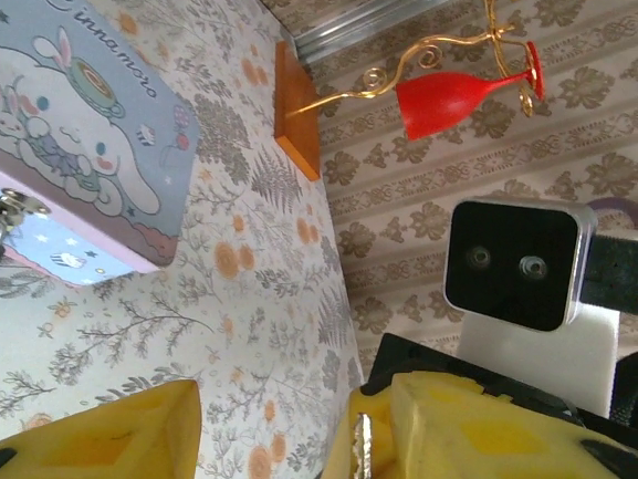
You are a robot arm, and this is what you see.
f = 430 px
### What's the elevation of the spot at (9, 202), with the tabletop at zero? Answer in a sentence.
Its height is 5.7 cm.

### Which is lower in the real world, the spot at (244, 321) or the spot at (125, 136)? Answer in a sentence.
It's the spot at (244, 321).

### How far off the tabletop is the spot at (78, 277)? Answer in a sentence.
It's 1.7 cm up.

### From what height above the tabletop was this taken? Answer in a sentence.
It's 24.8 cm up.

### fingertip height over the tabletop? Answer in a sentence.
The drop is 20.2 cm.

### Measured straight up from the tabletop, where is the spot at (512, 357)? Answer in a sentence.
Its height is 24.4 cm.

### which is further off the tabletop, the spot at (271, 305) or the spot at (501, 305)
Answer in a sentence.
The spot at (501, 305) is higher.

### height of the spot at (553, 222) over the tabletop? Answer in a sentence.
Its height is 26.6 cm.

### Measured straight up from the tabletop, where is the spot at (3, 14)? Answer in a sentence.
Its height is 7.4 cm.

